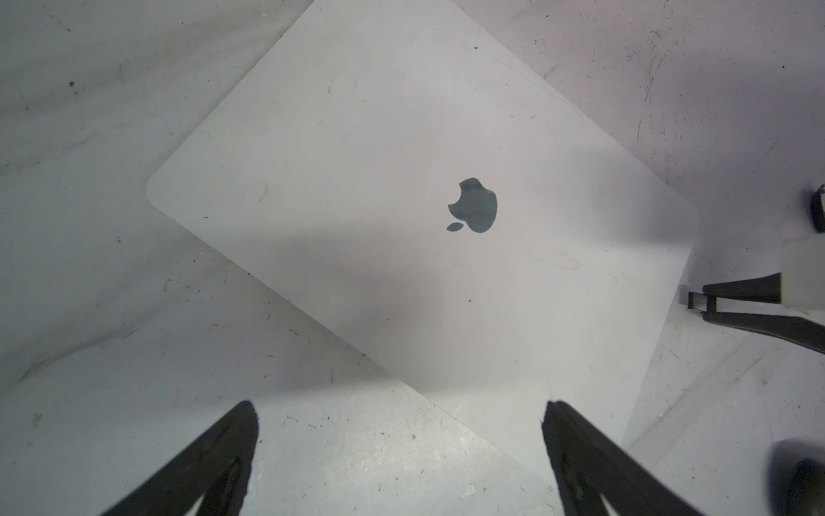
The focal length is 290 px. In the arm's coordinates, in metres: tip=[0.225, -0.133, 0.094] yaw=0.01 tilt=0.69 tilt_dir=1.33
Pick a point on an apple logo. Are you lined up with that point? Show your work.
Apple logo: pixel (474, 208)
Where the gripper would land, going straight down: (379, 374)
Offset right in the image: about 0.055 m
Offset up in the image: about 0.092 m
Image right, in the arm's axes = (cos(yaw), sin(yaw)) = (cos(0.01), sin(0.01)) = (1.000, 0.010)
Image up, in the arm's axes = (-sin(yaw), cos(yaw)) = (-0.010, 1.000)
Move = offset right * image right + offset up * image up = 0.055 * (1.000, 0.010) + 0.092 * (-0.010, 1.000) = (0.054, 0.093) m
Goal = tip + move = (0.225, -0.133) + (0.054, 0.093) = (0.279, -0.040) m
Distance to move = sqrt(0.054^2 + 0.093^2) = 0.108 m
Lined up (within 0.02 m)? 0.108 >= 0.02, so no
